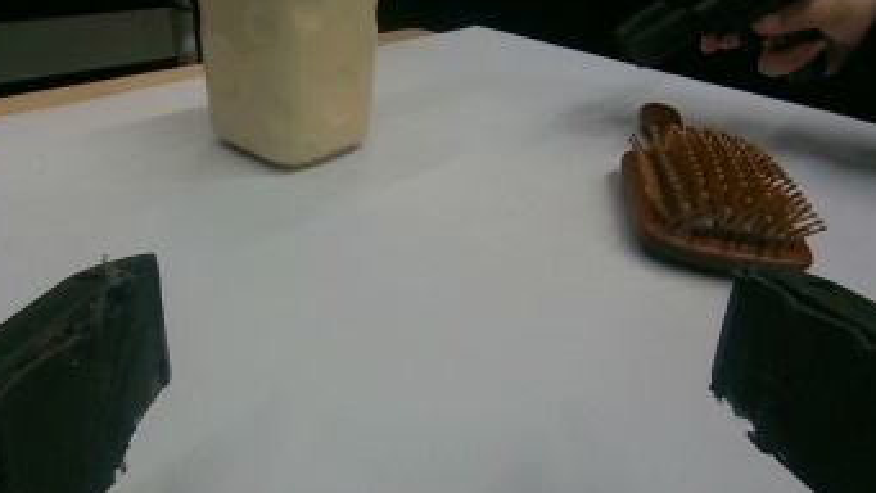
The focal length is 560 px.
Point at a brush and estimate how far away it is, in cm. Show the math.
Pixel: (715, 191)
Edge pixels: (623, 161), (804, 241)
Size in pixels = √((804 − 623)² + (241 − 161)²) = 198 px
Actual size ≈ 10.1 cm
Depth = focal length × actual size ÷ size in pixels = 560 × 10.1 ÷ 198 = 28.6 cm
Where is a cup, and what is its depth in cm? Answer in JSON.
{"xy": [286, 52], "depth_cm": 28.5}
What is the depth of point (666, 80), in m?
0.578
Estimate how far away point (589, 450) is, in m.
0.178
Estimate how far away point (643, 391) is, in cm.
20.2
